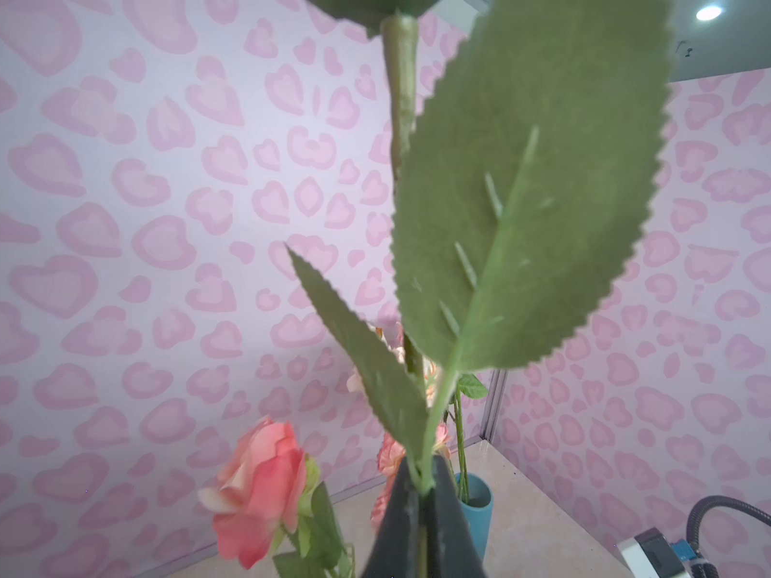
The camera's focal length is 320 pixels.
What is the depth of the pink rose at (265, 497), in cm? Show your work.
Actual size ≈ 6.0 cm
Opposite edges: (224, 466), (297, 522)
Size in pixels = √((297 − 224)² + (522 − 466)²) = 92 px
Distance = focal length × actual size / size in pixels = 320 × 6.0 / 92 = 20.9 cm
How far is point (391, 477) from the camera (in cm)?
30.5
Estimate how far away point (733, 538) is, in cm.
59.8
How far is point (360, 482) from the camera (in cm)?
78.1
